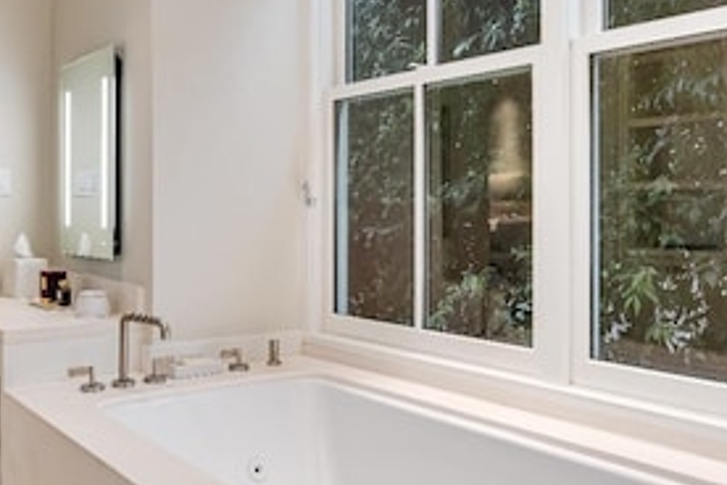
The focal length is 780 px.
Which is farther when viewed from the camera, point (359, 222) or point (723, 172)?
point (359, 222)

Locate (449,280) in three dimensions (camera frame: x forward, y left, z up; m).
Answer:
(2.42, -0.25, -0.11)

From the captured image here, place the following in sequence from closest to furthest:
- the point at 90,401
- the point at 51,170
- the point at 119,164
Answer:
the point at 90,401 < the point at 119,164 < the point at 51,170

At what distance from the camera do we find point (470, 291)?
2352 mm

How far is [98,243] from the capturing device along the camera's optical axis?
8.87 ft

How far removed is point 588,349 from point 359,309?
893 millimetres

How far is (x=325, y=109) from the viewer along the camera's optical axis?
2744 millimetres

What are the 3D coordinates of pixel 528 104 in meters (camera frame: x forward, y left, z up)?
(2.13, -0.44, 0.38)

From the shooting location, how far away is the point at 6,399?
2.15 meters

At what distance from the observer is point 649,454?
1.76 meters

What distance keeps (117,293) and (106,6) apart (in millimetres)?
1029

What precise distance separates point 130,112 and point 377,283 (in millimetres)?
1012

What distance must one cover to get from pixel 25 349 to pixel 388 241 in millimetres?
1172

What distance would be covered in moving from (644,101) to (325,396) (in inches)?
49.1

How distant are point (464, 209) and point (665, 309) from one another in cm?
66

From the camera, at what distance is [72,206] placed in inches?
114

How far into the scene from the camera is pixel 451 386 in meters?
2.30

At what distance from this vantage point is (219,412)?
231 centimetres

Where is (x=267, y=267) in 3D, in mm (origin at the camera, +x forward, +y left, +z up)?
(2750, 346, -84)

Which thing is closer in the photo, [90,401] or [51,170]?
[90,401]

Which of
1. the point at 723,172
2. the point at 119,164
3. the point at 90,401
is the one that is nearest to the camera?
the point at 723,172

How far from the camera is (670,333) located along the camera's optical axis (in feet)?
6.17

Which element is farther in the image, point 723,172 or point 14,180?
point 14,180
